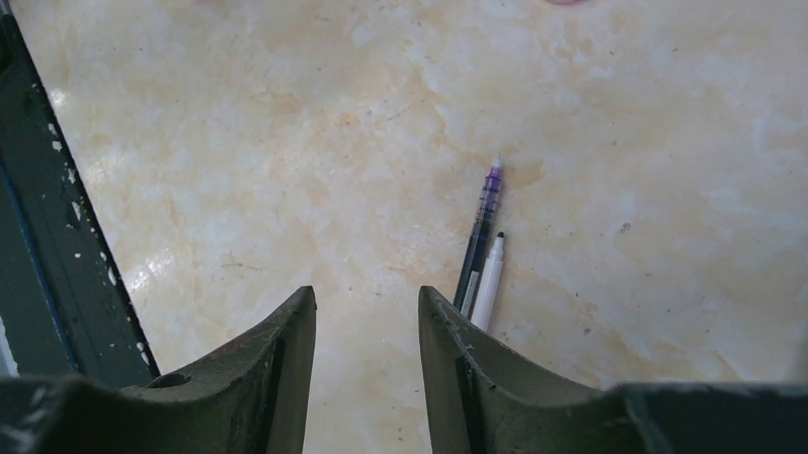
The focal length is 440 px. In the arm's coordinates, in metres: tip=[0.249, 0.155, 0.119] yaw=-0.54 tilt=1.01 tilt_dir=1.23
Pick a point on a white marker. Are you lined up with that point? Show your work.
White marker: at (484, 295)
Going straight down, the gripper lands at: (426, 292)
Error right in the image ≈ 0.033 m
Error up in the image ≈ -0.001 m
Image right, in the arm's axes = (cos(yaw), sin(yaw)) = (cos(-0.54), sin(-0.54)) = (0.858, -0.514)
Image up, in the arm's axes = (-sin(yaw), cos(yaw)) = (0.514, 0.858)
Move = error right × image right + error up × image up = 0.033 × (0.858, -0.514) + (-0.001) × (0.514, 0.858) = (0.028, -0.018) m
New position = tip + move = (0.249, 0.155) + (0.028, -0.018) = (0.277, 0.137) m
Length of the move = √(0.028² + (-0.018)²) = 0.033 m
Lined up (within 0.02 m)? 0.033 ≥ 0.02, so no
